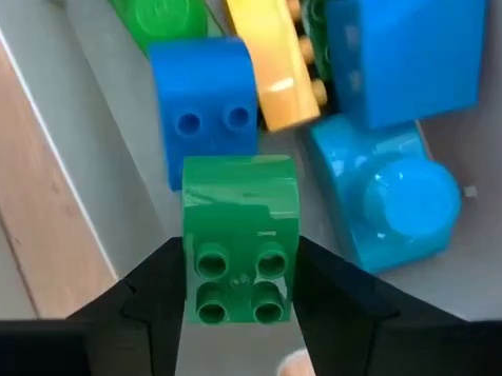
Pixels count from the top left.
The true length of the green brick at x=240, y=214, not its pixel size, is 2 inches.
In camera coordinates, the green brick at x=240, y=214 has a depth of 4 inches.
